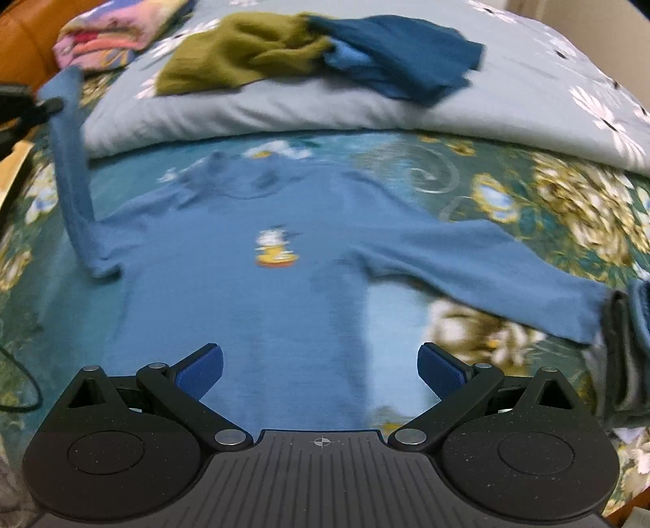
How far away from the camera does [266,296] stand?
32.5cm

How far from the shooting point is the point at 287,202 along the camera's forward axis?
375mm

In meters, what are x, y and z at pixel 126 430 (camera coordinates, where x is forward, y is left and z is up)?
(0.051, 0.043, -0.034)

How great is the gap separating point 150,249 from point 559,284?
54.0cm

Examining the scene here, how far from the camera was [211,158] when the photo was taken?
393mm

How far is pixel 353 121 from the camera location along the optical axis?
1.326 ft

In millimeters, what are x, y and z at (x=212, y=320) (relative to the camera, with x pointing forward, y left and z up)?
(316, 119, -47)

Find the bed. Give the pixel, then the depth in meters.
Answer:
(466, 190), 0.371 meters

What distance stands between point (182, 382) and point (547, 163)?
0.578m

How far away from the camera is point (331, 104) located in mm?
396

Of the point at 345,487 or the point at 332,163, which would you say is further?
the point at 332,163

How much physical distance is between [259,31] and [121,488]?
0.595 meters

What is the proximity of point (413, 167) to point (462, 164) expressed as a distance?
8.0 cm

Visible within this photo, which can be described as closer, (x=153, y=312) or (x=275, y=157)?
(x=153, y=312)

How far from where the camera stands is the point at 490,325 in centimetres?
29.5

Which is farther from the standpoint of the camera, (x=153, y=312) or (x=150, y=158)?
(x=150, y=158)

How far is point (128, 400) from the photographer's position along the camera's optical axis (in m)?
0.074

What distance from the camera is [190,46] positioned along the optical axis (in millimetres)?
370
